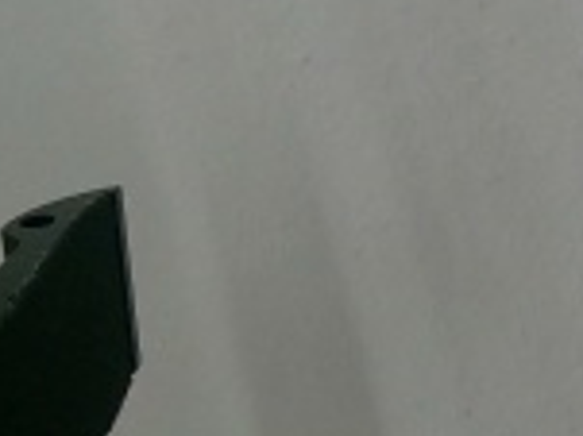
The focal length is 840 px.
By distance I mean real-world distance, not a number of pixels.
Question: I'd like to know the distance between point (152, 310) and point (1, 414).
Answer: 113 mm

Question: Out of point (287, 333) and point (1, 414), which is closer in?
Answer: Point (1, 414)

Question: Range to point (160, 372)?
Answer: 185 mm

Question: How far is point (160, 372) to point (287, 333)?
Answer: 28 mm

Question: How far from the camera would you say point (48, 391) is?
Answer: 82 mm

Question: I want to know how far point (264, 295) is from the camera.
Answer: 187 mm

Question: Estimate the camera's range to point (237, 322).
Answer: 187 mm

